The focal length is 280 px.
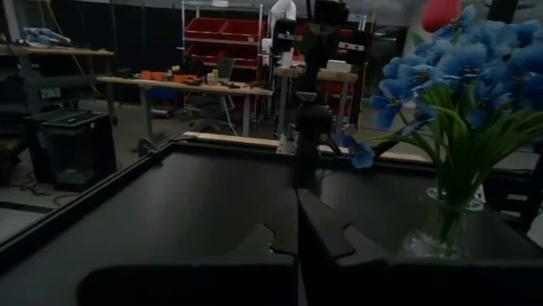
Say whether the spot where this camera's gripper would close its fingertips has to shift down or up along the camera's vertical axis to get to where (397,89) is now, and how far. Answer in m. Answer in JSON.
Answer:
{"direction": "up", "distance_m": 0.067}

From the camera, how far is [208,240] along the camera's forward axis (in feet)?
1.302

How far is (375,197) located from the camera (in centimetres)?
56.1

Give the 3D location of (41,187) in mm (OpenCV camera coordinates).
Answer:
(-1855, 254, 2172)

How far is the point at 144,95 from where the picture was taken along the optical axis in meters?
3.187

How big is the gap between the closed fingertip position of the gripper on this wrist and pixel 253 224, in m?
0.349

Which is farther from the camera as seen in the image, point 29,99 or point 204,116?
point 204,116

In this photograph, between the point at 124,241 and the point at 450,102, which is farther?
the point at 124,241

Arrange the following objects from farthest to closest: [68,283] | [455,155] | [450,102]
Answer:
[68,283], [455,155], [450,102]

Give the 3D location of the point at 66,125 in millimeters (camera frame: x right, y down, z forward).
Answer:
(-1513, -221, 1991)

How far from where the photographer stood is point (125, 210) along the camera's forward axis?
45.7cm

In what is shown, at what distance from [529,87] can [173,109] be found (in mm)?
4836

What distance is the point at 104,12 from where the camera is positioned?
412.0 cm

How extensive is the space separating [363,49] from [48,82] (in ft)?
11.785

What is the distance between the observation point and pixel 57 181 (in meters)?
2.142

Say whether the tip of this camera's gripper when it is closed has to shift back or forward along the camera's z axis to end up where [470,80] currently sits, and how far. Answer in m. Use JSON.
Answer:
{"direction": "forward", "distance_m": 0.058}

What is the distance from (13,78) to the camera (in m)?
2.876

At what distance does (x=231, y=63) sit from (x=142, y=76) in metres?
1.075

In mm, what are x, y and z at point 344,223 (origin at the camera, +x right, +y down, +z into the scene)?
(20, 19, 76)

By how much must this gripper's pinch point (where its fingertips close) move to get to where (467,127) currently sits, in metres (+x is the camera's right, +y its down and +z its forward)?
(0.133, -0.039, 0.091)

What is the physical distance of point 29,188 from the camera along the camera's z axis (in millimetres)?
2147

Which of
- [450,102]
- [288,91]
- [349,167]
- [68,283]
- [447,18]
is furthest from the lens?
[288,91]

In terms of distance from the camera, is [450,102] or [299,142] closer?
[450,102]

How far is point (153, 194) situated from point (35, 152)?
2291 mm

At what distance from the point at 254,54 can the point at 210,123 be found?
1170 millimetres

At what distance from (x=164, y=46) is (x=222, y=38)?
95.9 centimetres

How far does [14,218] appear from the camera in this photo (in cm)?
179.5
